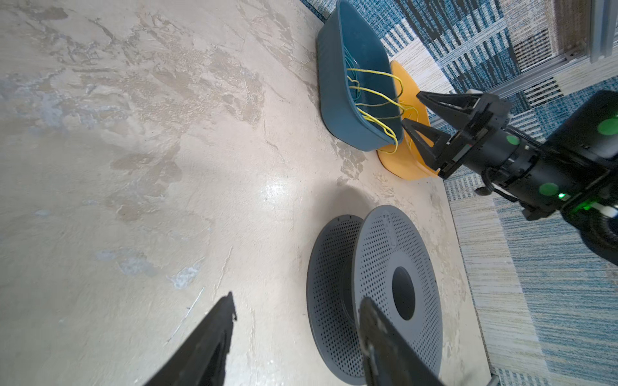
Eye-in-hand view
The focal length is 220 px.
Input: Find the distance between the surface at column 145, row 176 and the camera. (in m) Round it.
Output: From where the picture was taken, the surface at column 145, row 176 is about 0.18 metres away.
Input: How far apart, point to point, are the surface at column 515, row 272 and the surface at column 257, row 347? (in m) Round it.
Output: The Euclidean distance from the surface at column 515, row 272 to the surface at column 257, row 347 measures 0.74 metres.
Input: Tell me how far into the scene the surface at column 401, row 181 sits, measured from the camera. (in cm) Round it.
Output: Looking through the camera, the surface at column 401, row 181 is about 50 centimetres away.
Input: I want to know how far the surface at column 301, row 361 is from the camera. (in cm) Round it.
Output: The range from the camera to the surface at column 301, row 361 is 22 centimetres.
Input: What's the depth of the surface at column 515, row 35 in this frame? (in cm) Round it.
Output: In camera coordinates, the surface at column 515, row 35 has a depth of 54 centimetres.
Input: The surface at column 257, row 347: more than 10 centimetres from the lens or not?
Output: Yes.
